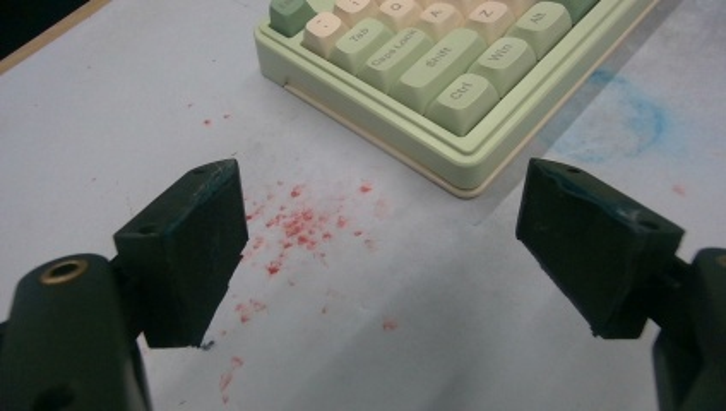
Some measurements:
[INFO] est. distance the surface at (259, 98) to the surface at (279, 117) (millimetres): 23
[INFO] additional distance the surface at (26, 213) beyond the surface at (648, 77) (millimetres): 55
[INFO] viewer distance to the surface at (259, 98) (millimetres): 208
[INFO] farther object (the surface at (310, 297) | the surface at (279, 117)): surface at (279, 117)
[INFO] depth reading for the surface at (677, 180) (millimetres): 128
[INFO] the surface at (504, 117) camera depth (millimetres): 133
